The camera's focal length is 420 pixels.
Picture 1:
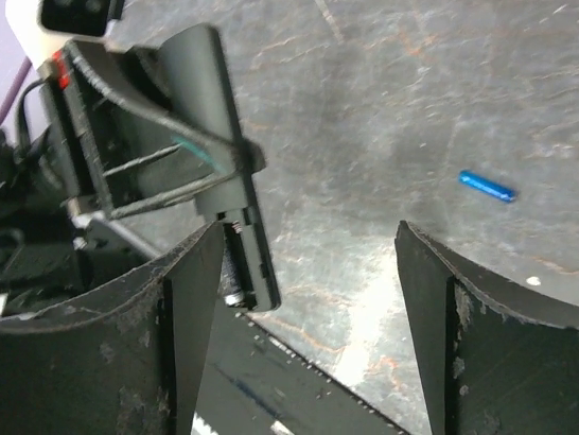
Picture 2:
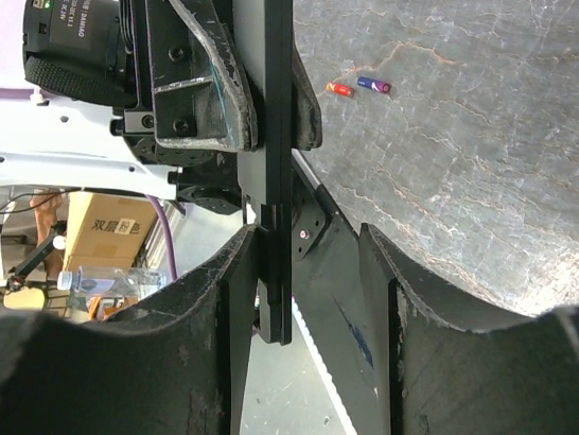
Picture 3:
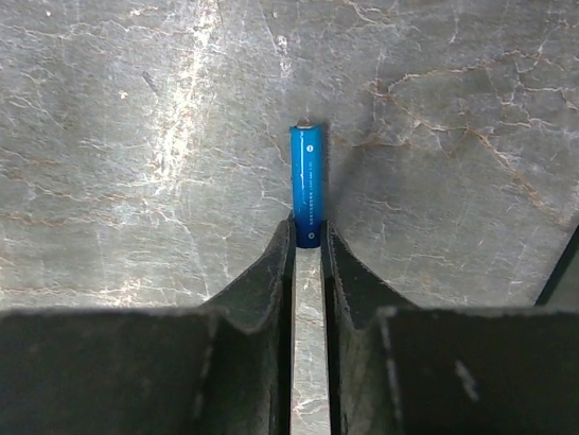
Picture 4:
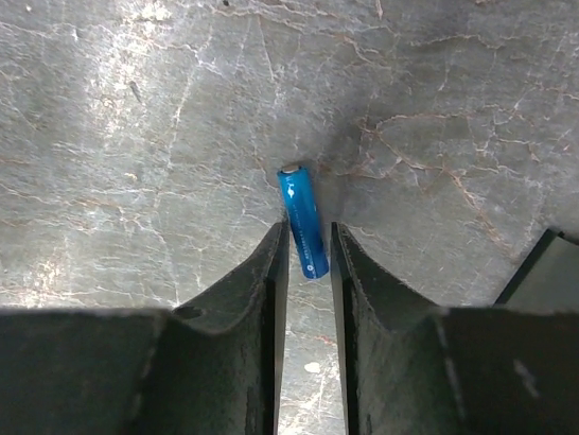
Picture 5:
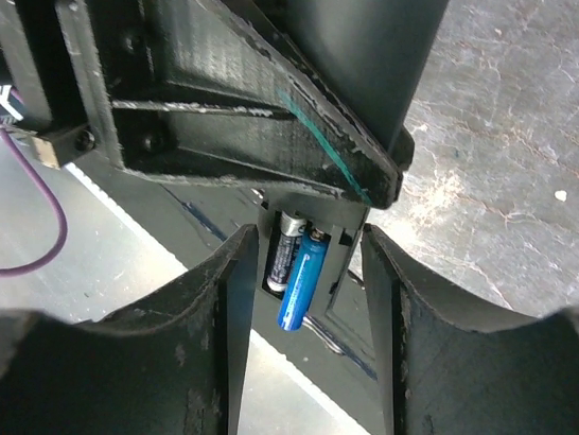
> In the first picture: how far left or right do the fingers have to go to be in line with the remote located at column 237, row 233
left 0.037 meters
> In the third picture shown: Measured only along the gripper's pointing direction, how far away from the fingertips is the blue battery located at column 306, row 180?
0.009 meters
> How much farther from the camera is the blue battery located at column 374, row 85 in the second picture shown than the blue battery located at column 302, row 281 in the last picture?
0.272 meters
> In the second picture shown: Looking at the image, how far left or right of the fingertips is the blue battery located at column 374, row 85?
right 0.068 meters
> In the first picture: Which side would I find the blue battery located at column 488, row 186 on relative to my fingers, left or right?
right
